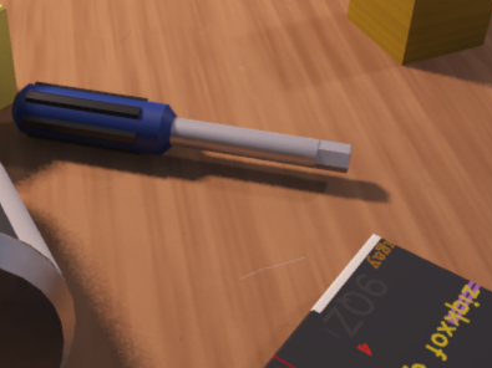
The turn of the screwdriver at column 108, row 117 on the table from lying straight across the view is 10°.
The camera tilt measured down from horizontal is 41°.
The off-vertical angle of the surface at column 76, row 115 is 37°.
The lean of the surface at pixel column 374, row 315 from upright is 90°.
